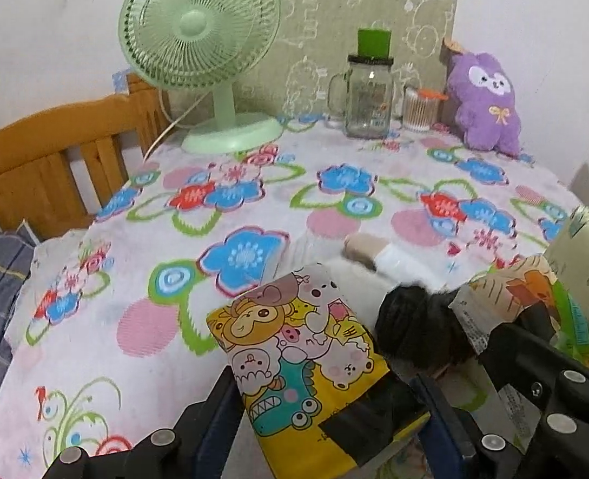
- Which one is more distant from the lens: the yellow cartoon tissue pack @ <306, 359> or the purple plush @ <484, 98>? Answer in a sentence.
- Between the yellow cartoon tissue pack @ <306, 359> and the purple plush @ <484, 98>, the object deeper in the scene is the purple plush.
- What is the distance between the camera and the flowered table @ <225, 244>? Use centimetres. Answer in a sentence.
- In camera coordinates, the flowered table @ <225, 244> has a depth of 31.1 centimetres.
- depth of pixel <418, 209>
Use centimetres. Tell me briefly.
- The camera is separated from pixel <418, 209> by 34.6 centimetres.
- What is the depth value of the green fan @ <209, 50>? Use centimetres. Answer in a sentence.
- The distance between the lens and the green fan @ <209, 50> is 36.7 centimetres.
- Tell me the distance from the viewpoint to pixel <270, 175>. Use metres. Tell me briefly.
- Measured from the camera, pixel <270, 175> is 0.424 metres away.
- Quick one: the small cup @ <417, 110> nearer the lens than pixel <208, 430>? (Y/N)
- N.
